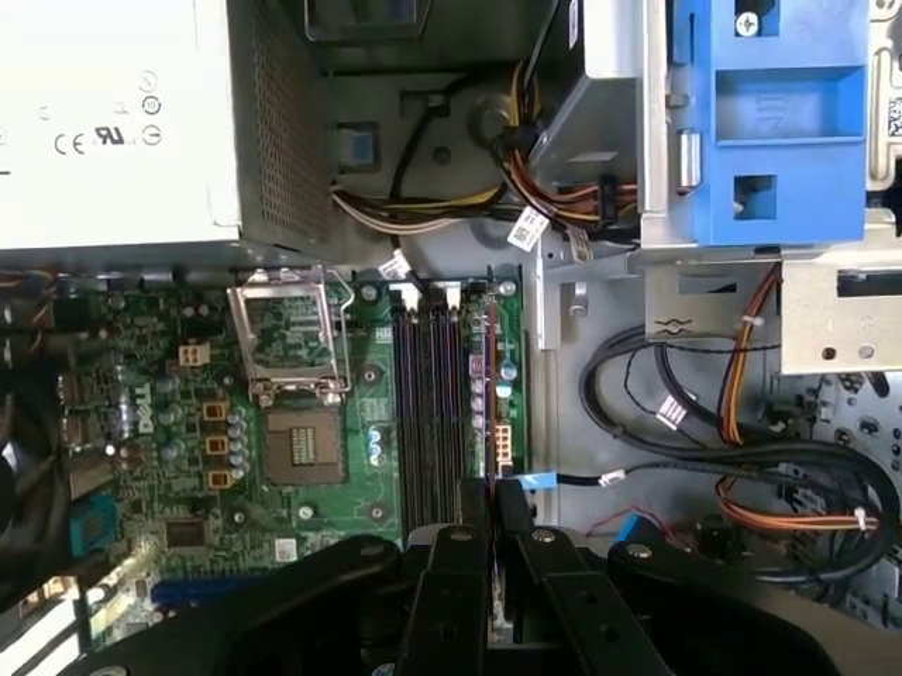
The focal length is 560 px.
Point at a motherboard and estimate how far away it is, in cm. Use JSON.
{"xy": [245, 472], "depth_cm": 29.7}
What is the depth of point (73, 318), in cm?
27.6
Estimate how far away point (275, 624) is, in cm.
8.8
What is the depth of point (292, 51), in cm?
20.8
